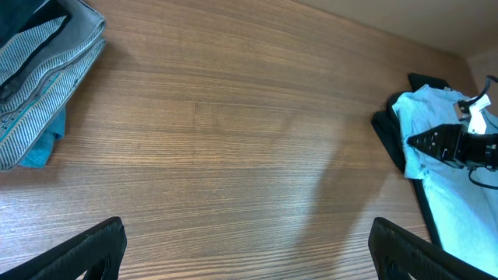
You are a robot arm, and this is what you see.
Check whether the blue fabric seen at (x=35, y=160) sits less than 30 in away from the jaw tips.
Yes.
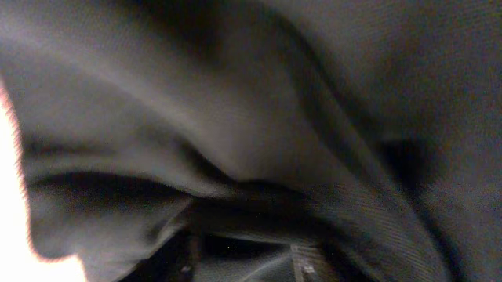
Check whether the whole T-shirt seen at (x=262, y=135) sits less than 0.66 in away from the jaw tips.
No.
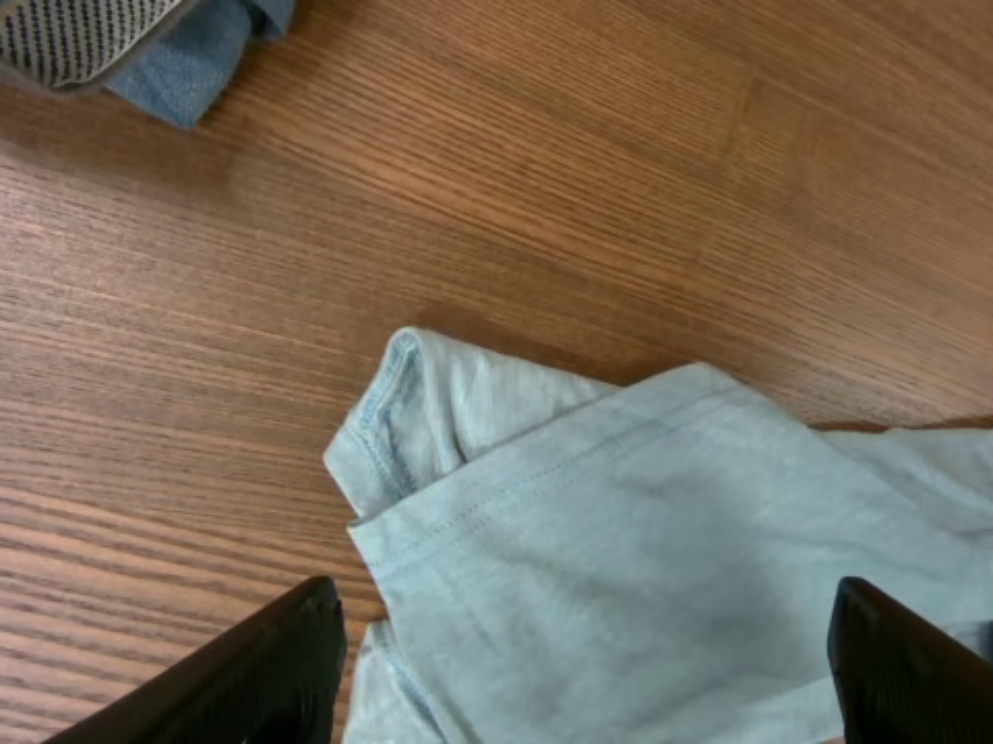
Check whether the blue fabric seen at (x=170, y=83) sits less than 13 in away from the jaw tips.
Yes.
